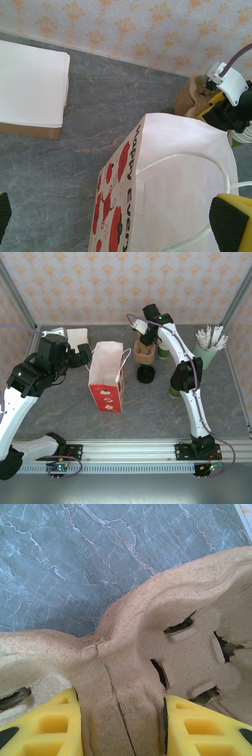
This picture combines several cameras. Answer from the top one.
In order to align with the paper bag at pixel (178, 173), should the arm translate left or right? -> The answer is right.
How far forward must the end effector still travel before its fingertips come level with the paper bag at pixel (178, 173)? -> The paper bag at pixel (178, 173): 0.204 meters.
